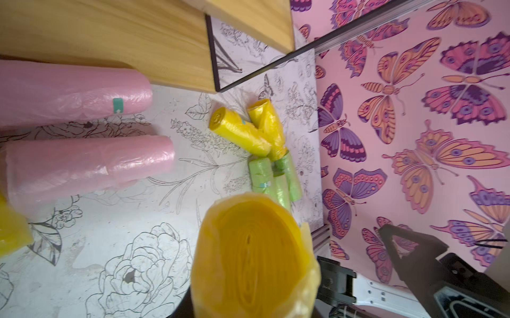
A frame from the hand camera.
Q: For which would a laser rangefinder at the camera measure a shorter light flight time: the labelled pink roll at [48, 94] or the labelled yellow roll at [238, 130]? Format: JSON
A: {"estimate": "the labelled pink roll"}
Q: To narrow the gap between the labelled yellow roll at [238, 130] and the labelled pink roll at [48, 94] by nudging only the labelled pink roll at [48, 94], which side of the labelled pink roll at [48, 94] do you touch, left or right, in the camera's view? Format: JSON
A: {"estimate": "left"}
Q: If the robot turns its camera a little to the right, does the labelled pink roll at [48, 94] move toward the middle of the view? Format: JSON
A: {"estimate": "no"}
